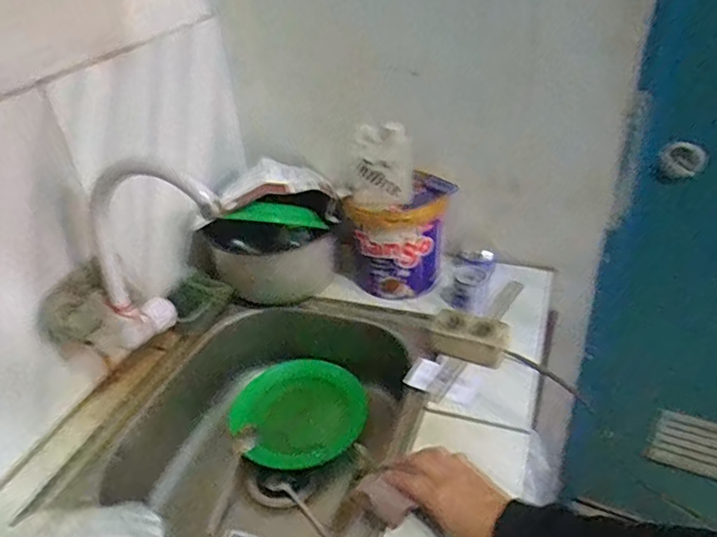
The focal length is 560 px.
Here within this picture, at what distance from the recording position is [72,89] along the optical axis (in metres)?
0.699

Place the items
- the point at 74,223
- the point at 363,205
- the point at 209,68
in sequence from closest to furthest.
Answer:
the point at 74,223 < the point at 363,205 < the point at 209,68

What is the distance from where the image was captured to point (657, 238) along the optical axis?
34.34 inches

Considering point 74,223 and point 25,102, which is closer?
point 25,102

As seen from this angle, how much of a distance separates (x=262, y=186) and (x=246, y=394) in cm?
35.1

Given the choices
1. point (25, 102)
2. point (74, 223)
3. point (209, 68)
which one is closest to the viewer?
point (25, 102)

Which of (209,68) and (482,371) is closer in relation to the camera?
(482,371)

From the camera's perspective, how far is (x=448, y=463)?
2.001ft

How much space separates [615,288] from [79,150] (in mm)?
844

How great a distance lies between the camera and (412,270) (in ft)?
2.949

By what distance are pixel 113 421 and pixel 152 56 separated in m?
0.525

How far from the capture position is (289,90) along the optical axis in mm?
977

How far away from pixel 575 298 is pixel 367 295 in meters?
0.365

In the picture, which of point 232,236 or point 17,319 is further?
point 232,236

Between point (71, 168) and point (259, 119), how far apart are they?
1.305ft

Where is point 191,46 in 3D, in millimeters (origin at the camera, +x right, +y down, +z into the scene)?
(-267, -357, 900)

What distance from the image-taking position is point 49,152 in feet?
2.221

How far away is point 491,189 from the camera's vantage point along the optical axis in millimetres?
978

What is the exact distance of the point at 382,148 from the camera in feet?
2.703

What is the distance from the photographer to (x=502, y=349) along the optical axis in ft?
2.559

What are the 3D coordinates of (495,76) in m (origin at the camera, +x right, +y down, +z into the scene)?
(0.221, -0.309, 0.905)

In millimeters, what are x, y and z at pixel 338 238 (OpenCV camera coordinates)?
(-32, -50, 916)

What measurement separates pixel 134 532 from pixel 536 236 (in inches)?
30.58
